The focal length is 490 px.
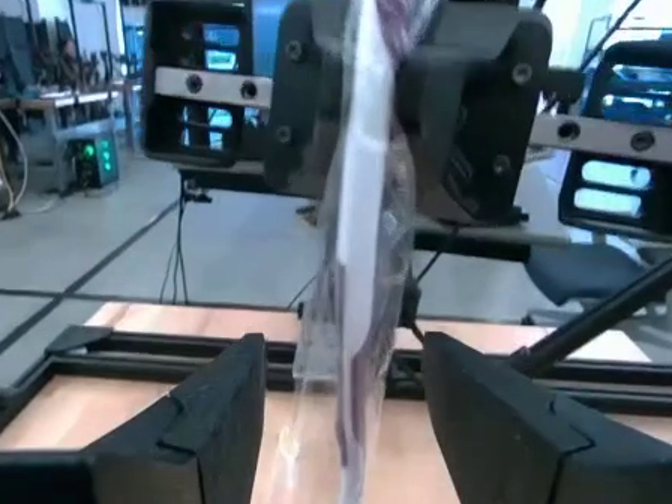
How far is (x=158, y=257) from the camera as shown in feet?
9.983

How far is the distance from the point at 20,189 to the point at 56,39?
1.508 meters

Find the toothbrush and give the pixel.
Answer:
[354,290]

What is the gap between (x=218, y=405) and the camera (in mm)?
69

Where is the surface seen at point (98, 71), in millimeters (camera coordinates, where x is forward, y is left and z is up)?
(4672, 2368, 1800)

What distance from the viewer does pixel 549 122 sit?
154mm

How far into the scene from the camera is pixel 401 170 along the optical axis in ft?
0.339

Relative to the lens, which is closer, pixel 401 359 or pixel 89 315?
pixel 401 359

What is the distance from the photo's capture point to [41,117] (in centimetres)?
410.4

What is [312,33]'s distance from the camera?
5.55 inches

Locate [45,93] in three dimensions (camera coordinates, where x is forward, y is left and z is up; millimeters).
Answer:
(4125, 2581, 1409)

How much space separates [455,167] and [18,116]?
482.0 centimetres

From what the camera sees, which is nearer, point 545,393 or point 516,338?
point 545,393

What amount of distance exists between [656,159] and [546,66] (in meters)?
0.047

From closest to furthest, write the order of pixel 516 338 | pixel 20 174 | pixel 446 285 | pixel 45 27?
pixel 516 338 < pixel 446 285 < pixel 20 174 < pixel 45 27

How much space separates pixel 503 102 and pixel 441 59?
0.142 ft

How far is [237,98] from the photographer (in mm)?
166

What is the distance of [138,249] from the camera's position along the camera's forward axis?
3168mm
